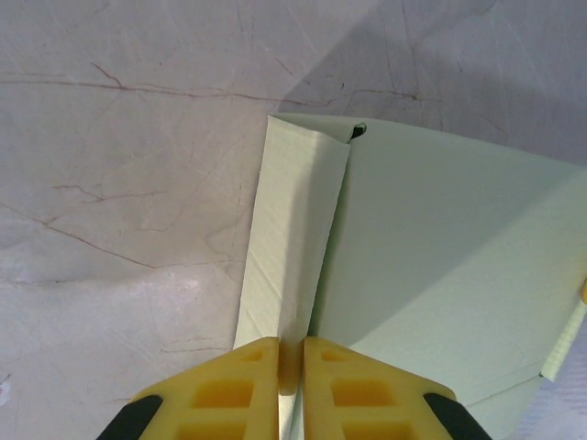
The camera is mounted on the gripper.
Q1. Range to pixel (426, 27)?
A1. 0.121 metres

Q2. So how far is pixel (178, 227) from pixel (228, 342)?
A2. 0.050 metres

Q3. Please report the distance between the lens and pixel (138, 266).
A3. 0.106 metres

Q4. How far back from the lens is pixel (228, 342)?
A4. 0.131 metres

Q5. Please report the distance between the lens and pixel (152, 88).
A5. 0.091 metres

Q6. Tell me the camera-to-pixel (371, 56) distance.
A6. 0.116 metres

